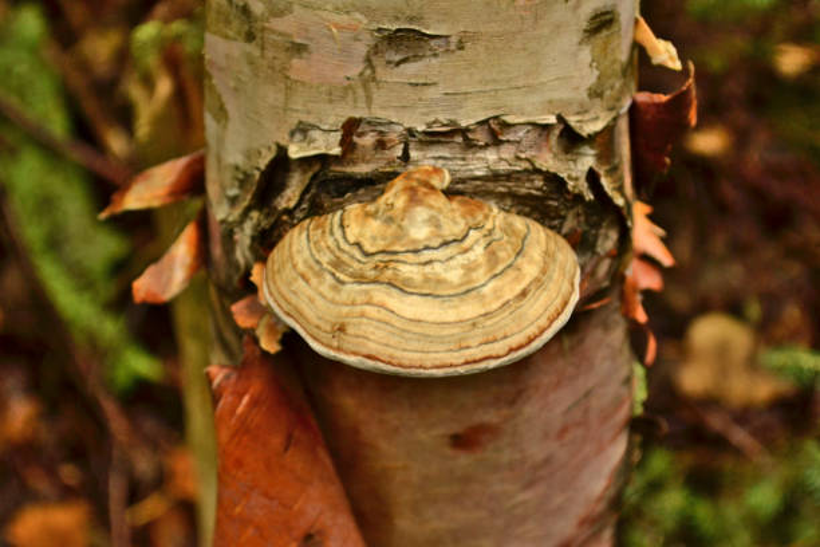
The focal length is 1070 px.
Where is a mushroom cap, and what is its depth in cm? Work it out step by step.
Pixel: (422, 282)
Endpoints: (264, 279), (575, 284)
Size in pixels = √((575 - 264)² + (284 - 279)²) = 311 px
Real size ≈ 11.5 cm
Depth = focal length × real size / size in pixels = 1070 × 11.5 / 311 = 39.6 cm
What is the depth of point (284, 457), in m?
0.47
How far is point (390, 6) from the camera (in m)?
0.39
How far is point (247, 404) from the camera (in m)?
0.46
